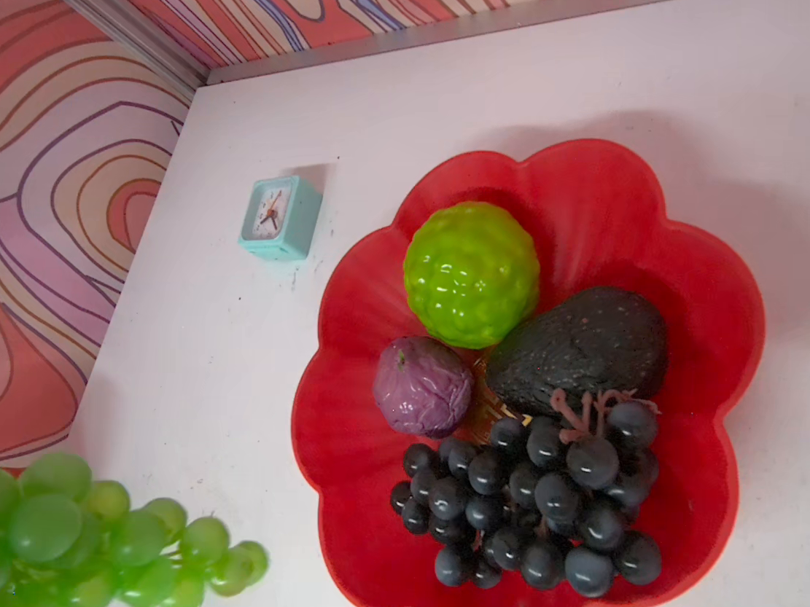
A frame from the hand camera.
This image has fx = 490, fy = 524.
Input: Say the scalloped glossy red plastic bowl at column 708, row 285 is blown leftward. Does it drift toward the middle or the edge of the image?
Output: the middle
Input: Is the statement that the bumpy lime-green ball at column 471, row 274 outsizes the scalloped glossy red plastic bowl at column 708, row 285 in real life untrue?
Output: yes
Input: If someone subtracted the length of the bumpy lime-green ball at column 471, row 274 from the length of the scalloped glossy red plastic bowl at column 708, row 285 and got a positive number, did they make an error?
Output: no
